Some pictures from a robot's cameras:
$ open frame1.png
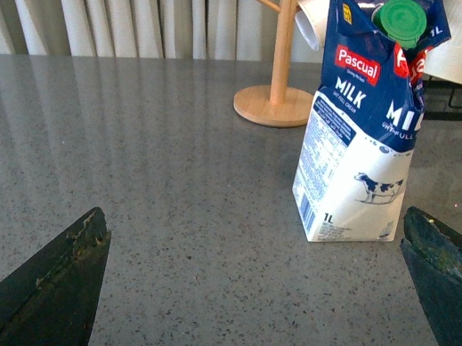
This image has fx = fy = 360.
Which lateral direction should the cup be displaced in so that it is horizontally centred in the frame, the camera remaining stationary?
left
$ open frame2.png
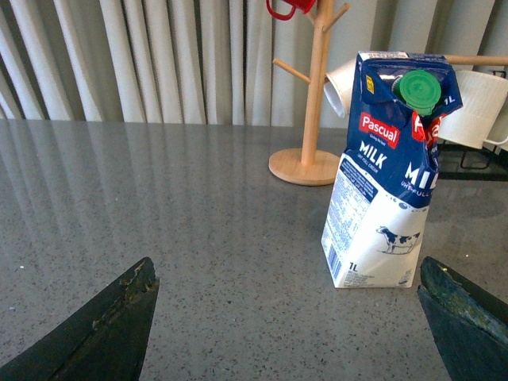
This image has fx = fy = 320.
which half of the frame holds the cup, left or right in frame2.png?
right
